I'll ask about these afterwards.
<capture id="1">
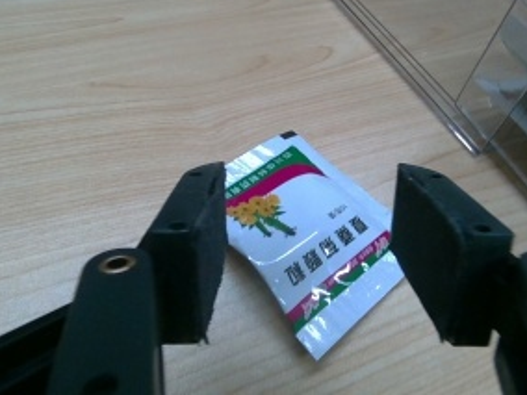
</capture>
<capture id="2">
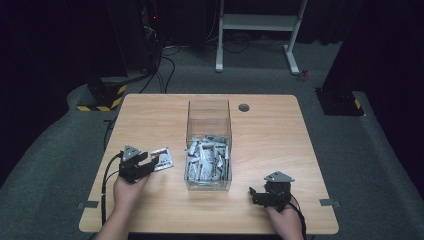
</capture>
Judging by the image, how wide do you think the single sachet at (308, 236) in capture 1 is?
about 8.3 cm

